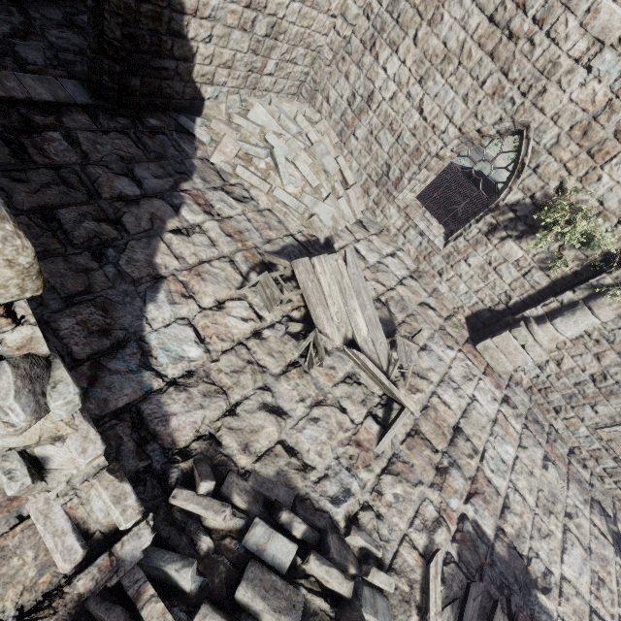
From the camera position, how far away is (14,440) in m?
2.58

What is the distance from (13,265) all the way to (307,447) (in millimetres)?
4492

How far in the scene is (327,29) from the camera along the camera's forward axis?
8.29 metres

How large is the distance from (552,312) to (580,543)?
5.26 meters

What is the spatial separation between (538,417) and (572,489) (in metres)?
1.78

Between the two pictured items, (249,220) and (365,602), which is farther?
(249,220)

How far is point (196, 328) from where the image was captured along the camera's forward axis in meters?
5.14

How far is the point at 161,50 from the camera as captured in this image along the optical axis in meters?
6.26

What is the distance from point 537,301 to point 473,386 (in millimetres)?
2809

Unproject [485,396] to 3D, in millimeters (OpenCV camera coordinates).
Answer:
(4506, 2209, 7988)

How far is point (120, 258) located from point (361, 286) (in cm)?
442

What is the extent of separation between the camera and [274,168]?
7.71 meters

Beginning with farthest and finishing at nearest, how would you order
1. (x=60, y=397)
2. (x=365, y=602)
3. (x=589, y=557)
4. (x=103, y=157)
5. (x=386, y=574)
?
(x=589, y=557) → (x=103, y=157) → (x=386, y=574) → (x=365, y=602) → (x=60, y=397)

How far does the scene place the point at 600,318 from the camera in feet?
22.9

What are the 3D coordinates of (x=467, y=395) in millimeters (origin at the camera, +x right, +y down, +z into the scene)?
(3854, 2088, 7637)

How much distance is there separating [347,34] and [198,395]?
987 centimetres

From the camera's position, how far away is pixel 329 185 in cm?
864

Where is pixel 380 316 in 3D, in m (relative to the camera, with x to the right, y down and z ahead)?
(1.72, 0.15, 7.61)

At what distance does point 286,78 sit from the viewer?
8805 mm

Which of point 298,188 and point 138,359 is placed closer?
point 138,359

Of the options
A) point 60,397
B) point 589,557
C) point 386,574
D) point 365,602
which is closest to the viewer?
point 60,397

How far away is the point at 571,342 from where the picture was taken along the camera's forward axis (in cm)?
768

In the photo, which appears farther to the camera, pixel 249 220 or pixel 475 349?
pixel 475 349
